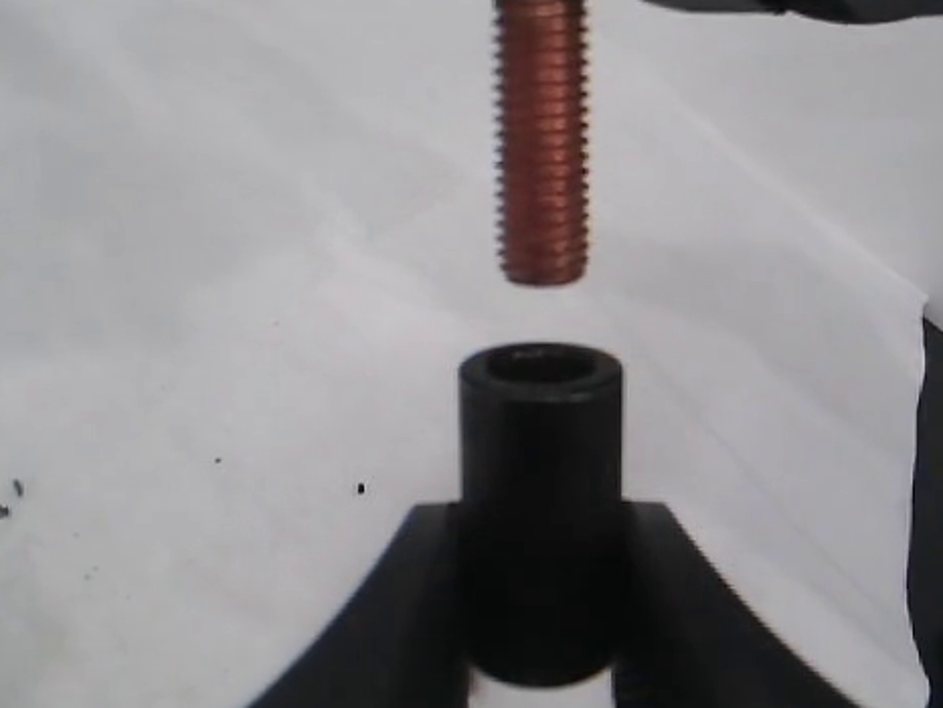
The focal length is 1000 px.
Quick check: width of the sleeve? No need to be exact.
It's about 18 millimeters across.
The length of the sleeve is what? No need to be exact.
Maybe 38 millimeters.
The copper bolt — depth? No need to be exact.
The camera is 101 millimeters from the copper bolt.
